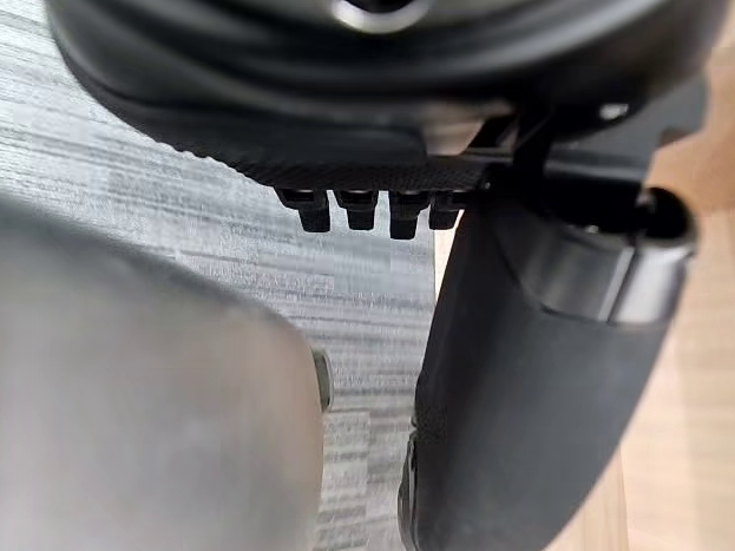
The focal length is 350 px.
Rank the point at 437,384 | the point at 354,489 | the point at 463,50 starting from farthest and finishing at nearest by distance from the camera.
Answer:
the point at 354,489 > the point at 437,384 > the point at 463,50

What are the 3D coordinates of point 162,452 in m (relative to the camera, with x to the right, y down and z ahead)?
(-0.049, 0.042, 0.085)

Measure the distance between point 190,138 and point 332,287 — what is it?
446 millimetres

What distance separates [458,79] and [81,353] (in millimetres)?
88

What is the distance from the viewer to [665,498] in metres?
0.499

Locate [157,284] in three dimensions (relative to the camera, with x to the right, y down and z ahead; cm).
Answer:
(-4.3, 0.2, 7.5)

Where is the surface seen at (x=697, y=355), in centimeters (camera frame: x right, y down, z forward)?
(50.0, 12.1, 50.1)

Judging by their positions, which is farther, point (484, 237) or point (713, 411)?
point (713, 411)

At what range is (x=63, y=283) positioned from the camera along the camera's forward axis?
0.078 metres

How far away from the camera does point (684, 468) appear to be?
0.485 m

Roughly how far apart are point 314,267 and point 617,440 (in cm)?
45.8

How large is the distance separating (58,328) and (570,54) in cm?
9.8

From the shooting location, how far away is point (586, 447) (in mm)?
51

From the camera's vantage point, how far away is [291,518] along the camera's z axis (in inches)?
4.46

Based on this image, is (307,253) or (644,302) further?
(307,253)

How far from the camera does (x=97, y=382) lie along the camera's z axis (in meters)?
0.078

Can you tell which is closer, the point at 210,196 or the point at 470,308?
the point at 470,308

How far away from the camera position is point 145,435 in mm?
83

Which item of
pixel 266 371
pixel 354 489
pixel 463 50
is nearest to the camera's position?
pixel 463 50

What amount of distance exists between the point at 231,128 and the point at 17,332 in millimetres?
59

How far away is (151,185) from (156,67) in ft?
1.483

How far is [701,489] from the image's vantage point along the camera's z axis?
0.461m

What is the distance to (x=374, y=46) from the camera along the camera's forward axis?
0.039 meters
